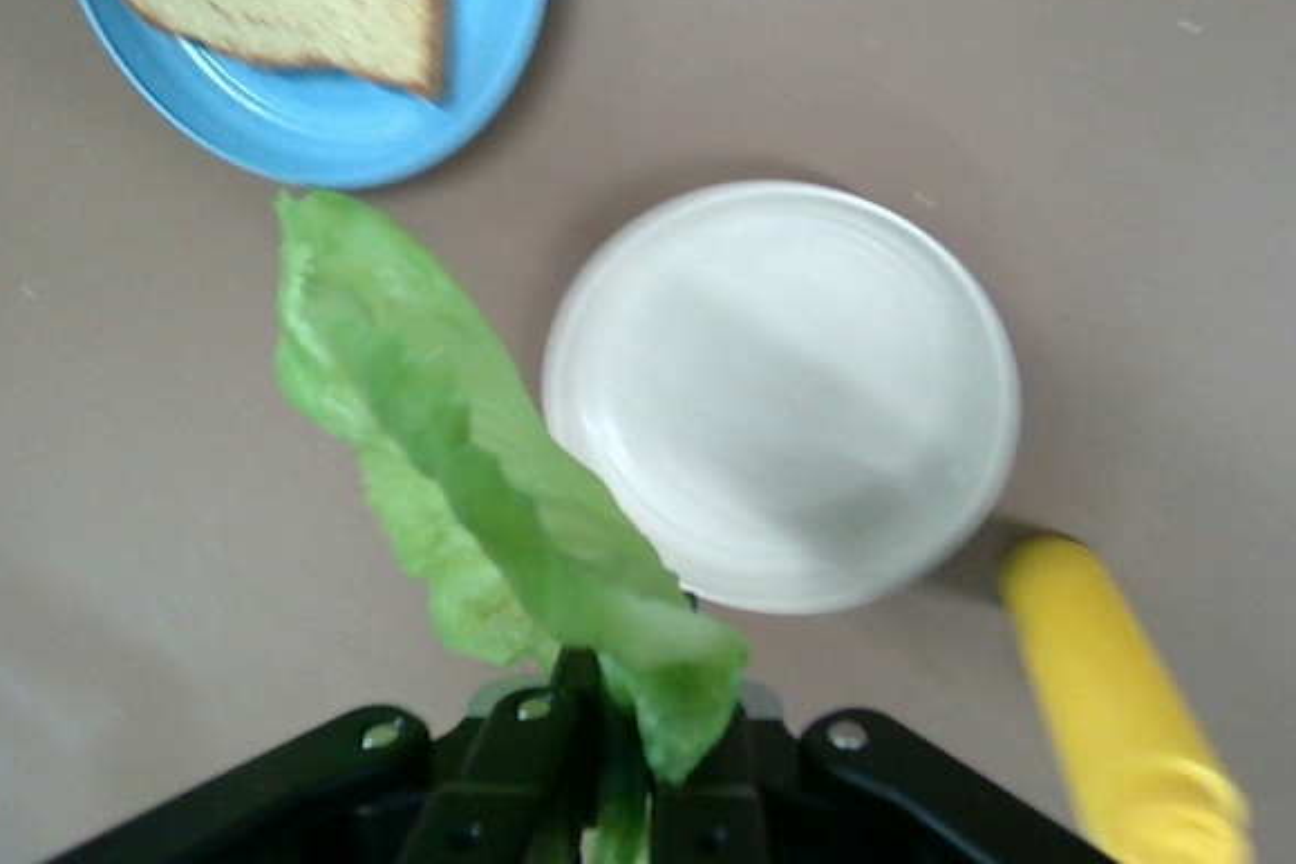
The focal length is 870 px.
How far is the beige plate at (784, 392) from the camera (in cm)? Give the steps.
Physical size ≈ 19.9 cm
Edge pixels: (641, 214), (941, 561)
Size in pixels = sqrt((941 - 641)^2 + (561 - 214)^2) = 459 px
Distance from the camera = focal length * physical size / size in pixels = 870 * 19.9 / 459 = 37.7 cm
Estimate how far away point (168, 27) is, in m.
0.351
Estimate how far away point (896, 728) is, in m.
0.113
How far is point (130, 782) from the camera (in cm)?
54.0
